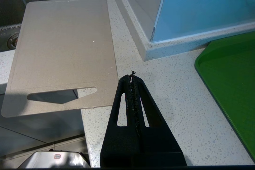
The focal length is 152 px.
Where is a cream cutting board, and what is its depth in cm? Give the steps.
Pixel: (63, 47)
Opposite edges: (13, 60), (113, 49)
Size in the image = sqrt((113 - 13)^2 + (60 - 49)^2) = 101 px
Real size ≈ 25.8 cm
Depth = focal length * real size / size in the image = 152 * 25.8 / 101 = 38.8 cm
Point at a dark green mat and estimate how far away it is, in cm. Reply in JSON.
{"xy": [236, 77], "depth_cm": 36.5}
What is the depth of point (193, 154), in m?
0.281
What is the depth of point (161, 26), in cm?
31.3
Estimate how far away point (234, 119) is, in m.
0.316
